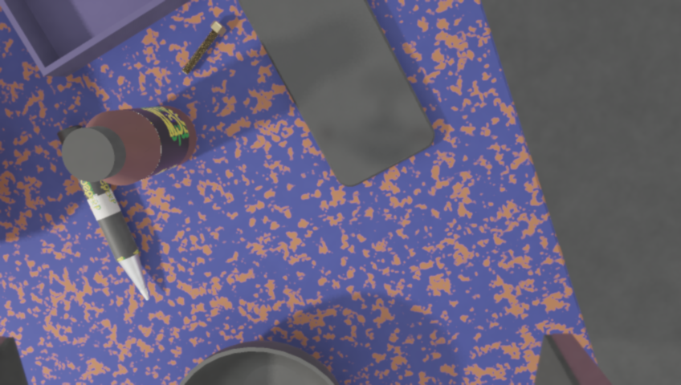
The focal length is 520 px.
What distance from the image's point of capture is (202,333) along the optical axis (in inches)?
16.48

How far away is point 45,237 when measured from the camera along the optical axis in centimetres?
41.4

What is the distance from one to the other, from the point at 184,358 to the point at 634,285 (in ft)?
3.21

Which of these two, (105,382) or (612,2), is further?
(612,2)

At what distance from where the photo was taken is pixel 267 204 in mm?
393

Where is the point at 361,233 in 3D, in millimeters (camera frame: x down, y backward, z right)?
(30, -391, 16)

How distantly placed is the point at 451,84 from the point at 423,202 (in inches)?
3.38

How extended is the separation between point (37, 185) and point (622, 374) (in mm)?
1165

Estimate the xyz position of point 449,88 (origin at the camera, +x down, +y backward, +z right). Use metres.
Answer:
(-0.072, -0.365, 0.076)

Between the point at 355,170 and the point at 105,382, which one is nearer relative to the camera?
the point at 355,170

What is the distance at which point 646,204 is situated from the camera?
1.04 metres

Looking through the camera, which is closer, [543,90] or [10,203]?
[10,203]

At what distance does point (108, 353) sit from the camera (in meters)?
0.43

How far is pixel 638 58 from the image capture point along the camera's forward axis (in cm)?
98.8

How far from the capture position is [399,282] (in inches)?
15.59

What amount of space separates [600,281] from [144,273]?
0.97 metres

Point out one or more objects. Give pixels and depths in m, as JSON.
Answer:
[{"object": "marker", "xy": [112, 224], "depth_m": 0.389}, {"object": "phone", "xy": [343, 83], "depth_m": 0.362}, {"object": "bolt", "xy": [204, 46], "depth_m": 0.366}, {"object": "bottle", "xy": [129, 144], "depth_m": 0.301}]

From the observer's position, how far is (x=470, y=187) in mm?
377
